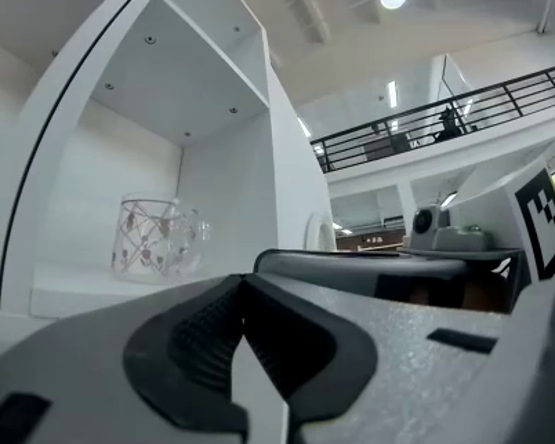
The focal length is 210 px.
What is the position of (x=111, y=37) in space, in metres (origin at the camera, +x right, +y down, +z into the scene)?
(-0.123, -0.136, 0.086)

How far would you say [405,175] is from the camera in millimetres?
3313

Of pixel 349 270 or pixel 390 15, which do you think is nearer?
pixel 349 270

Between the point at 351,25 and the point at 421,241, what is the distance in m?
5.152

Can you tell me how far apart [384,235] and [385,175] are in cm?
395.3

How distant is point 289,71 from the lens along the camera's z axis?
4.144 metres

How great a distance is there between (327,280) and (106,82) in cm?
39.5

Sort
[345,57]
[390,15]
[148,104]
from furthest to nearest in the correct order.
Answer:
1. [345,57]
2. [390,15]
3. [148,104]

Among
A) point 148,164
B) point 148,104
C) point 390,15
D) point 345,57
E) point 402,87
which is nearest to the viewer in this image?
point 148,104

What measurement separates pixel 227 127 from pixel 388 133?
13.876 ft

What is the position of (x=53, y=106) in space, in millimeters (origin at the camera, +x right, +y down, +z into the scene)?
(-125, -59, 64)

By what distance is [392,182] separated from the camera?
3381 millimetres

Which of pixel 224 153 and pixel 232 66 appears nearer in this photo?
pixel 232 66

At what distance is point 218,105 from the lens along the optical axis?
12.47 inches

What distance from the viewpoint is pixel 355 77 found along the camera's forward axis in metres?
4.331

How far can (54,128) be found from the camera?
0.067 meters

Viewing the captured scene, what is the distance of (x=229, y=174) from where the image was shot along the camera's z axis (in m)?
0.359

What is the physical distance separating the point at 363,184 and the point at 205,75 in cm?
367.0

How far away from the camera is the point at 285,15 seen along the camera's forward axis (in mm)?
2878

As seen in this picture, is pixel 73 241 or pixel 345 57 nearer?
pixel 73 241

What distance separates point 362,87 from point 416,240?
20.167 ft

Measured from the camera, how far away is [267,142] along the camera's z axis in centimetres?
33.3

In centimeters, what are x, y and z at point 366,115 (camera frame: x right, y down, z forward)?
(248.1, -272.0, 501.0)
